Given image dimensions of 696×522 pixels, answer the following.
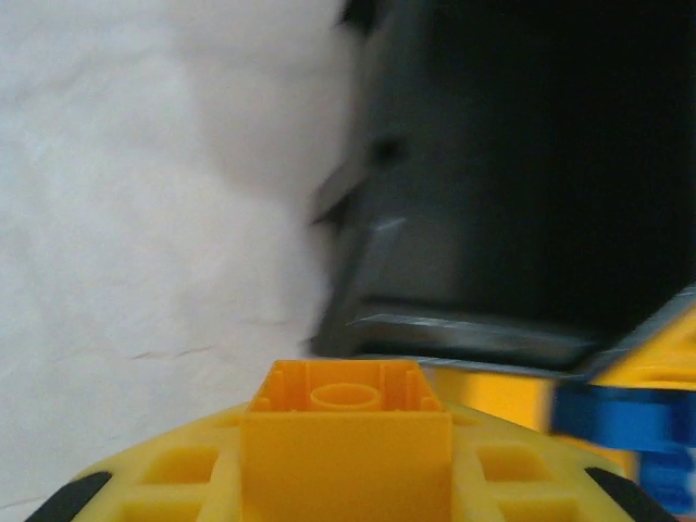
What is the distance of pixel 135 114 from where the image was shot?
16.3 cm

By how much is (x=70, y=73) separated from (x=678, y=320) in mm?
232

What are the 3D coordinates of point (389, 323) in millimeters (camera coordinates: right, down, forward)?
(16, 20, 141)

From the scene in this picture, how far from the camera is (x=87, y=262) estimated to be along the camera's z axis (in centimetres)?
15.4

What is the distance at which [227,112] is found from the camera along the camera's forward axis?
17.3 cm

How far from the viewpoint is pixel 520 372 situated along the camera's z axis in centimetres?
16.1

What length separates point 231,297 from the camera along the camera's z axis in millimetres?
167

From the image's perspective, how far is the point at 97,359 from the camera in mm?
152

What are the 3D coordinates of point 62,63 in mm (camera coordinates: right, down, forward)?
(-104, -74, 158)

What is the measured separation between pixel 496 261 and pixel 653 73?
9.0 centimetres

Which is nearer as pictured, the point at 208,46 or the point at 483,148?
the point at 208,46

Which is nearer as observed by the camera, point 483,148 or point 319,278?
point 319,278

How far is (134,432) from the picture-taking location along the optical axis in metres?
0.153

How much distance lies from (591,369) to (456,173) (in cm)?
9.9

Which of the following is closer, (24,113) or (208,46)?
(24,113)

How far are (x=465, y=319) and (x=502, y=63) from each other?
0.139 m

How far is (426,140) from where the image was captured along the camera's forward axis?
0.638ft
